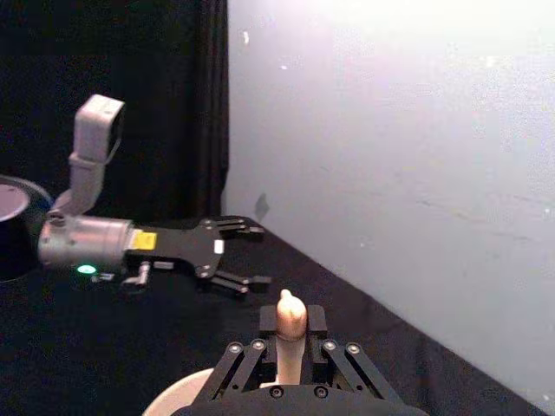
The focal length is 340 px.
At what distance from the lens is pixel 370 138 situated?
54.5 cm

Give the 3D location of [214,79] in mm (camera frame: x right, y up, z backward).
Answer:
(-169, 356, -940)

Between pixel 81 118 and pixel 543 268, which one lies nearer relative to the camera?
pixel 81 118

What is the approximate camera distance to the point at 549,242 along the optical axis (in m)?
0.35

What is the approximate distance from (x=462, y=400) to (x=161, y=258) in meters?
0.35

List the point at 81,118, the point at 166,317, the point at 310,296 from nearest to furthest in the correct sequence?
the point at 81,118 < the point at 166,317 < the point at 310,296

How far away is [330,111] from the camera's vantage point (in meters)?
0.62

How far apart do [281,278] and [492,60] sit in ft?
1.43

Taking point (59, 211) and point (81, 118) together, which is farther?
point (59, 211)

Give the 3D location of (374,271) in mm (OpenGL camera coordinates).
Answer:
(162, -105, -561)

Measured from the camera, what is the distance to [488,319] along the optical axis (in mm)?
411

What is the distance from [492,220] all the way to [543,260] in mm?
64

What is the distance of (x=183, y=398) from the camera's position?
0.862ft

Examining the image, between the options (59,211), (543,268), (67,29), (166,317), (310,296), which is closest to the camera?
(59,211)

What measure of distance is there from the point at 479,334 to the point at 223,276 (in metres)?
0.33

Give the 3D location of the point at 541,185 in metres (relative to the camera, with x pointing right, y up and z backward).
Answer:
(0.278, 0.023, -0.354)

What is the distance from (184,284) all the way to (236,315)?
0.12m

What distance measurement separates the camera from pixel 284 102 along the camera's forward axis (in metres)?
0.74

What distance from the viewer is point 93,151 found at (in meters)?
0.26

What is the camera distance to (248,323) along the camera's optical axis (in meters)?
0.47

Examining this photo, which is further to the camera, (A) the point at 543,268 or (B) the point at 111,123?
(A) the point at 543,268

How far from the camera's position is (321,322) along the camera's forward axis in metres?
0.15

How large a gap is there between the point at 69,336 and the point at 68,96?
0.64 m
